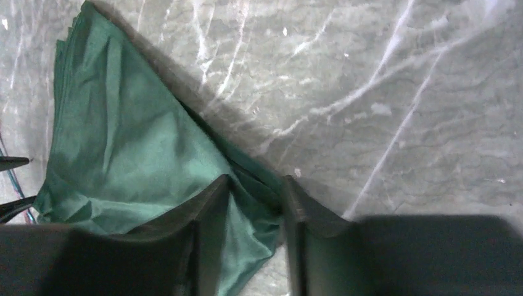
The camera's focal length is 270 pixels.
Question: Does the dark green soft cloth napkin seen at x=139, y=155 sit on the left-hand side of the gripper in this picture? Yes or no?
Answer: Yes

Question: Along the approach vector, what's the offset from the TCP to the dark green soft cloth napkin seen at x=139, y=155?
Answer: Approximately 4.8 centimeters

